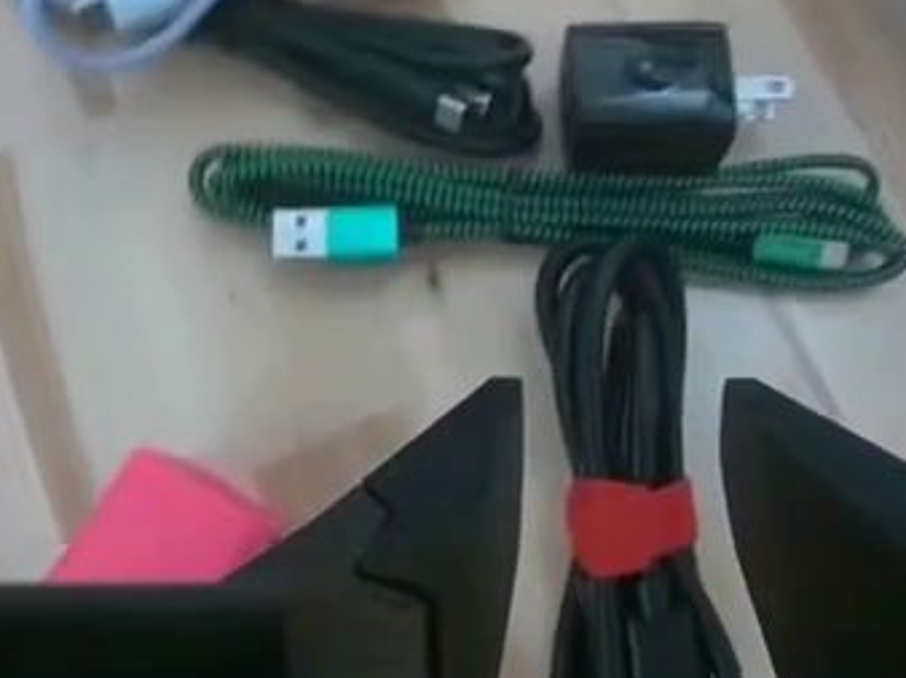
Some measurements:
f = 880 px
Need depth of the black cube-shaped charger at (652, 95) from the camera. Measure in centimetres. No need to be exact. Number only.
20

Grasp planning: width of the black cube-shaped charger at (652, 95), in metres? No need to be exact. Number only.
0.04

